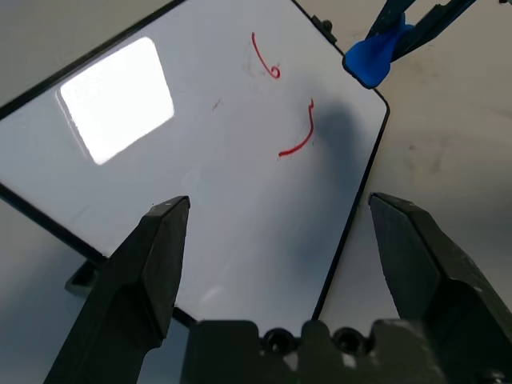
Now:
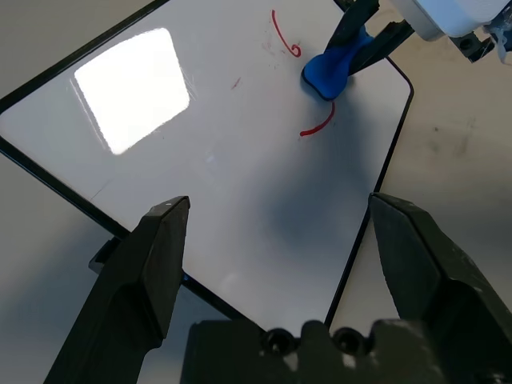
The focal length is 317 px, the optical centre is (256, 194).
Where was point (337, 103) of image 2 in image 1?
[315, 123]
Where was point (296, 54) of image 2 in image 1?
[275, 76]
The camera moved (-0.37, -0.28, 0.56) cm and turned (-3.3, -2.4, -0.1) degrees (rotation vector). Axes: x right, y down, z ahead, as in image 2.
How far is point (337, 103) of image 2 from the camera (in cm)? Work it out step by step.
In image 1: (315, 123)
Lens distortion: small
Without the rotation = (315, 123) rotated by (3.3, 2.4, 0.1) degrees = (330, 103)
Shift in x = 330 - 337 = -7 px, too small to triangulate
Estimated depth: about 25.8 cm
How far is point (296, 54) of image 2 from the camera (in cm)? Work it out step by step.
In image 1: (275, 76)
Lens distortion: small
Without the rotation = (275, 76) rotated by (3.3, 2.4, 0.1) degrees = (289, 54)
Shift in x = 289 - 296 = -7 px, too small to triangulate
Estimated depth: about 25.0 cm
